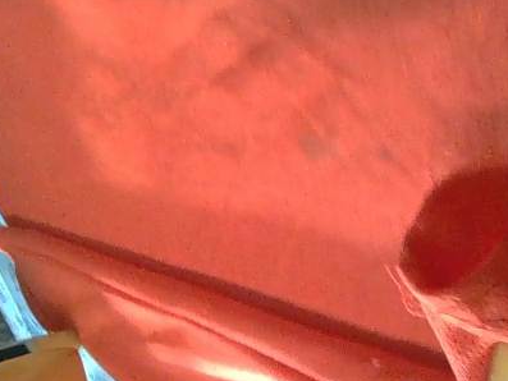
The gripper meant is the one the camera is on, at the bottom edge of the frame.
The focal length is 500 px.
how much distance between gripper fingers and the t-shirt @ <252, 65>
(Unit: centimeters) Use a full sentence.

The distance from the fingertips to the t-shirt @ <252, 65> is 7.4 cm.

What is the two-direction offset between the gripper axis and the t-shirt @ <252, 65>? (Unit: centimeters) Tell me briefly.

You'd move 0.8 cm to the left and 4.4 cm up.

